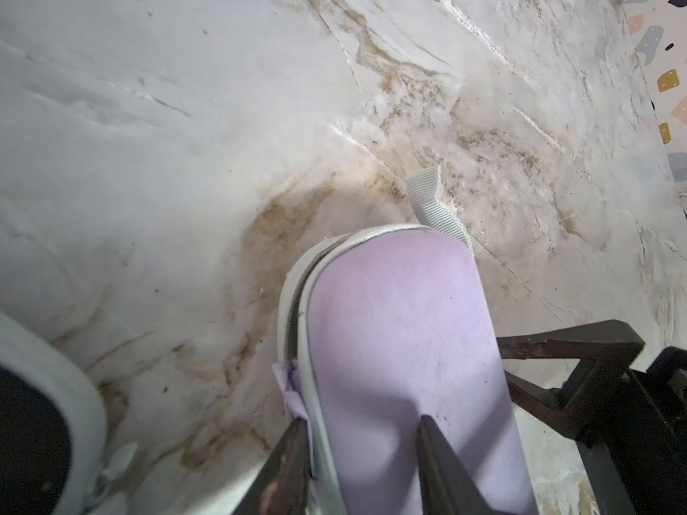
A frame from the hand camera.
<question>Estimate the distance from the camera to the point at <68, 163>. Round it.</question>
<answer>4 inches.</answer>
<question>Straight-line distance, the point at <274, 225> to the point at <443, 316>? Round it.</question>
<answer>3 inches.</answer>
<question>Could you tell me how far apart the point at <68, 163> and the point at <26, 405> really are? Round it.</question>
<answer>3 inches.</answer>
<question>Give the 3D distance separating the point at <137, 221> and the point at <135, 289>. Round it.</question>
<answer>1 inch.</answer>
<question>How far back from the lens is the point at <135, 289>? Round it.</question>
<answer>4 inches.</answer>
